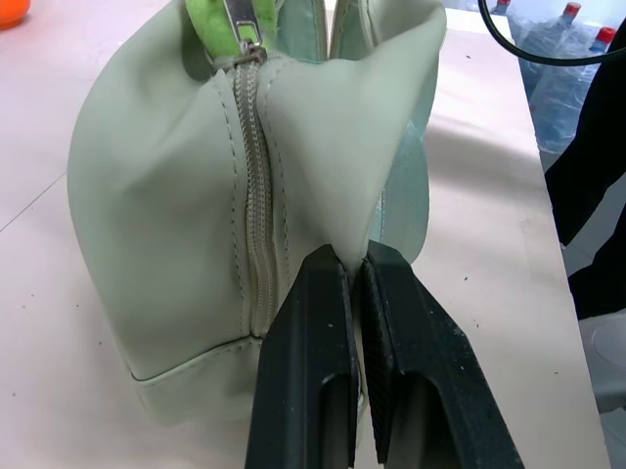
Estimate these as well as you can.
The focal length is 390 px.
What is the distance between the camera and pixel [462, 244]? Use centimeters.
Answer: 27.5
What is the distance between the camera and pixel [296, 101]? Use centimeters.
Answer: 9.0
What is the distance between the camera and pixel [380, 415]? Use centimeters.
Answer: 6.7
What is the distance between the camera and pixel [373, 268]? Use centimeters.
Answer: 7.6
What is the distance between the camera and pixel [496, 211]? Use centimeters.
Answer: 30.2
What is the distance between the camera and pixel [237, 234]? Use centimeters.
Answer: 10.6
